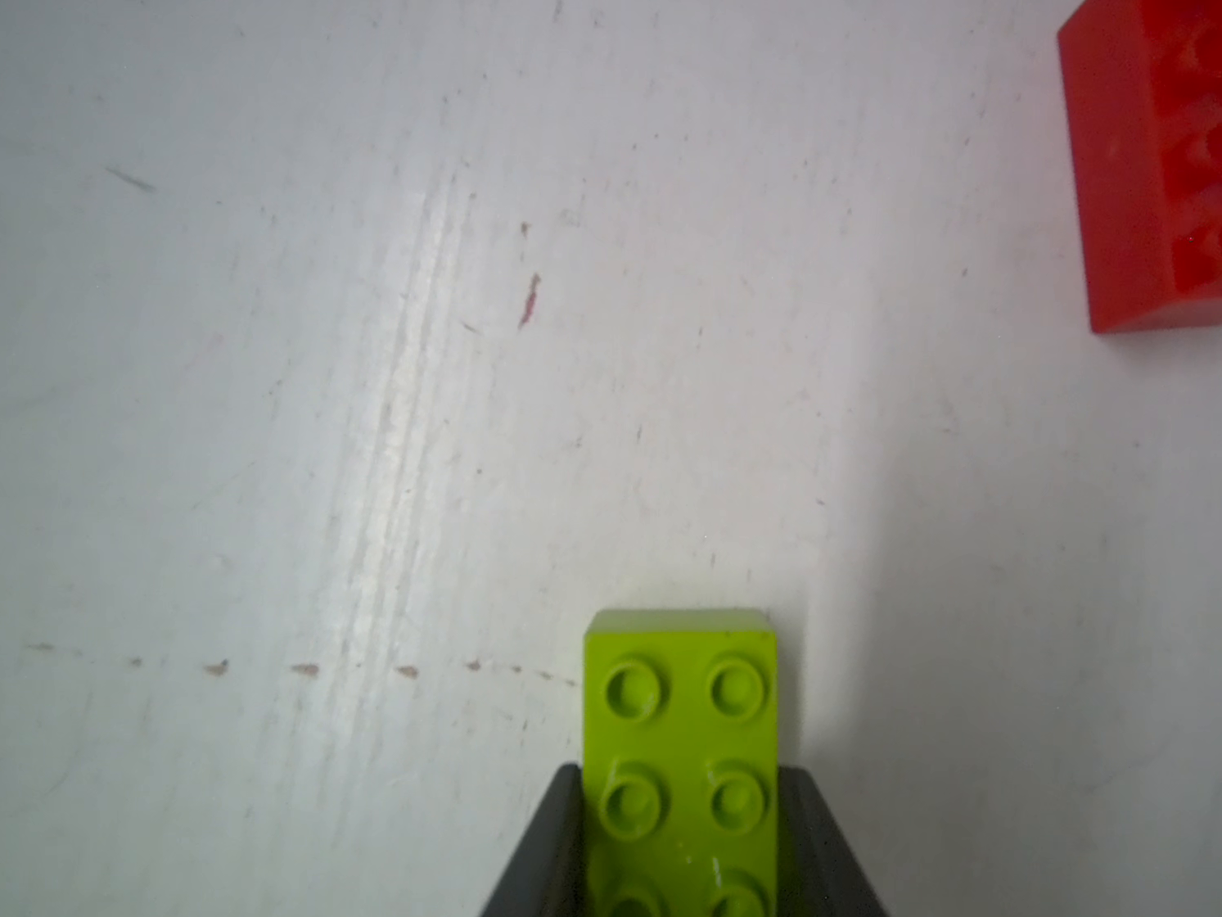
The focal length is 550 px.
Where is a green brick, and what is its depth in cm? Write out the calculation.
Position in the image: (682, 671)
Edges: (584, 795), (776, 795)
Apparent size = 776 - 584 = 192 px
True size ≈ 2.9 cm
Distance from the camera = focal length · true size / apparent size = 550 · 2.9 / 192 = 8.3 cm
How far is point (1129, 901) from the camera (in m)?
0.117
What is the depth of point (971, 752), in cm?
11.6
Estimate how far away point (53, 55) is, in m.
0.106
